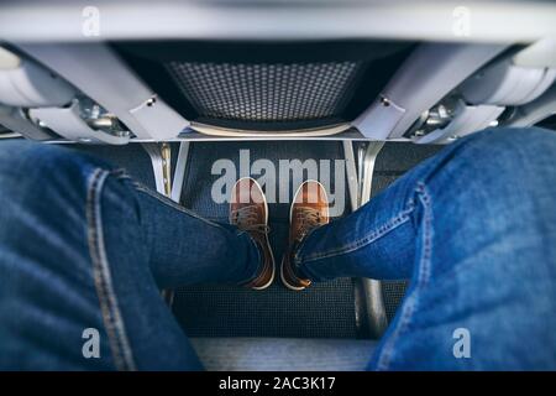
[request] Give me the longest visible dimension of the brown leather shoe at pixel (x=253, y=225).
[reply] Physically, the brown leather shoe at pixel (x=253, y=225) is about 0.28 metres in length.
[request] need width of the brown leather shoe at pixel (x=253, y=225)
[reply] The real width of the brown leather shoe at pixel (x=253, y=225) is roughly 0.09 metres.
